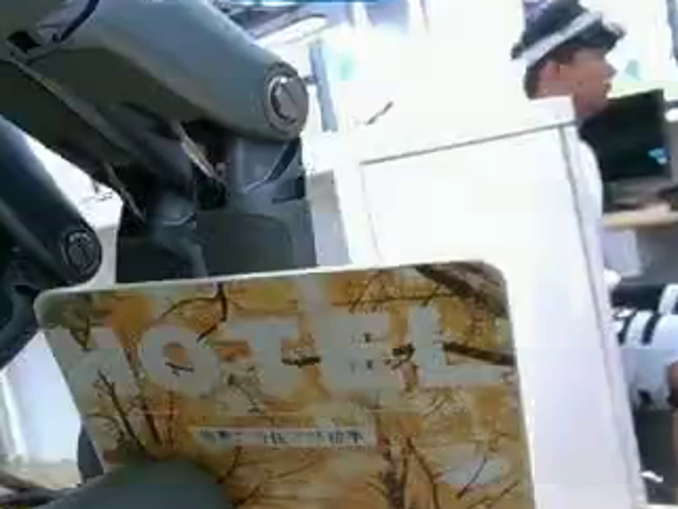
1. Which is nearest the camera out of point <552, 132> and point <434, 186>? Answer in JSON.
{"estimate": "point <434, 186>"}
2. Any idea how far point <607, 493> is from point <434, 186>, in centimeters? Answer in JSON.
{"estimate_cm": 20.7}
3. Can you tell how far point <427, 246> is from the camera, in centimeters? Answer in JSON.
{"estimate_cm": 42.3}
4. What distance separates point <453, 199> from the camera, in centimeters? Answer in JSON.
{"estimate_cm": 44.0}
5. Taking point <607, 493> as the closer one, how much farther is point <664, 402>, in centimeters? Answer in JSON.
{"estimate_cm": 125.3}
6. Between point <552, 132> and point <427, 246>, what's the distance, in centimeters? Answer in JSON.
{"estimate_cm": 13.1}
